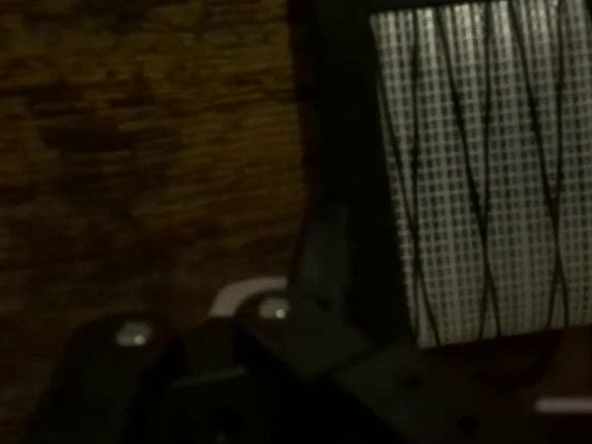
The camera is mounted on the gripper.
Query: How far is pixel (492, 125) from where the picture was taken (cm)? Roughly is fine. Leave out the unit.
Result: 20
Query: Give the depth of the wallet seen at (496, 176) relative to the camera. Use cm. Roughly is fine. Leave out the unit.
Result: 21
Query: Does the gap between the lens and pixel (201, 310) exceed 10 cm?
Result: yes
